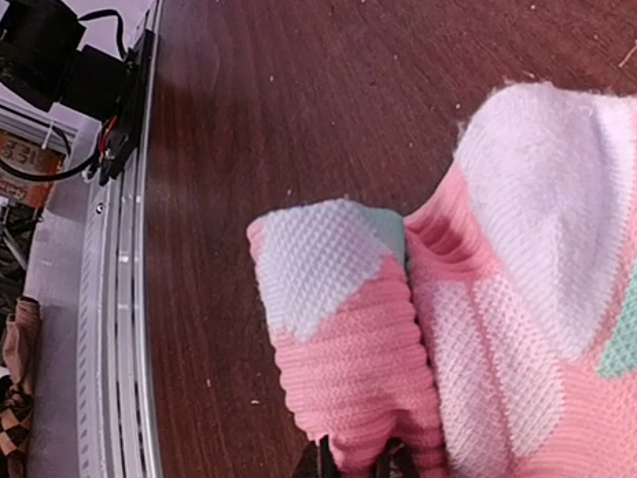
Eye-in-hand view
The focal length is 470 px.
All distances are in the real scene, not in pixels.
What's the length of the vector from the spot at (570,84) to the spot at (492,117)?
~2.8 cm.
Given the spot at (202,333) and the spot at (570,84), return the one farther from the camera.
The spot at (202,333).
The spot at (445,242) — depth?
~10.5 cm.
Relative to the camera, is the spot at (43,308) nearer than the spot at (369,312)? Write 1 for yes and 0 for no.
0
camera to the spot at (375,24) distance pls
~15.9 cm.
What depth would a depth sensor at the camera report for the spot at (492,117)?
~8.8 cm.
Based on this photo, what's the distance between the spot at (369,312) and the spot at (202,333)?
~12.1 cm.
